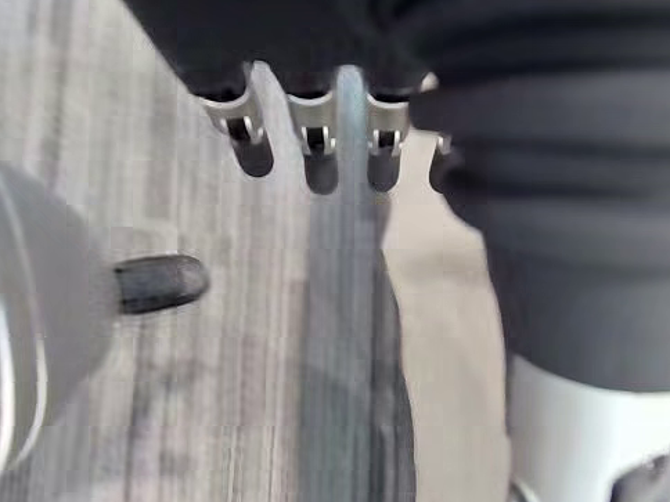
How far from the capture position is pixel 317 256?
0.609 metres

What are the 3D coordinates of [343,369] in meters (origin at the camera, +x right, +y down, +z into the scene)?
(0.014, 0.169, 0.596)

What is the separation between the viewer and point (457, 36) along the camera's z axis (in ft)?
0.176

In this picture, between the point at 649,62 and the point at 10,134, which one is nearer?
the point at 649,62

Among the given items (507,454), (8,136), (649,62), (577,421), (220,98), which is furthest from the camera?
(8,136)

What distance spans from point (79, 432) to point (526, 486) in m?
0.558

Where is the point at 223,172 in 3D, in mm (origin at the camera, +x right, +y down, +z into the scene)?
(-148, -106, 566)

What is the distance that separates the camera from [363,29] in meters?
0.068

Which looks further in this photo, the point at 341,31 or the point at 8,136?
the point at 8,136

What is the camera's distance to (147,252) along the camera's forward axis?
0.533 m

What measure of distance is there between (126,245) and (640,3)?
0.561m

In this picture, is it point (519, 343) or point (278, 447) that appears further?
point (278, 447)

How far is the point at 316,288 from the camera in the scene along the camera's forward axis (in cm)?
60.4

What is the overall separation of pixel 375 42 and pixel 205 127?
21.06 inches

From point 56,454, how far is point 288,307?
301 millimetres

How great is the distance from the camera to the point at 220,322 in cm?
55.8

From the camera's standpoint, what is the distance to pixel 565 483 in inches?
2.78

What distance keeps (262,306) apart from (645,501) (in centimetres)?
53.3

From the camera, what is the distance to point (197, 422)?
54.1cm

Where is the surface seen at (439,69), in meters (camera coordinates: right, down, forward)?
(0.015, -0.026, 0.059)

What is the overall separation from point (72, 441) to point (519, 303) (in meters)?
0.582

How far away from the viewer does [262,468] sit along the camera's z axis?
561 millimetres

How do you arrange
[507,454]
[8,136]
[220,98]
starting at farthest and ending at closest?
[8,136] → [507,454] → [220,98]
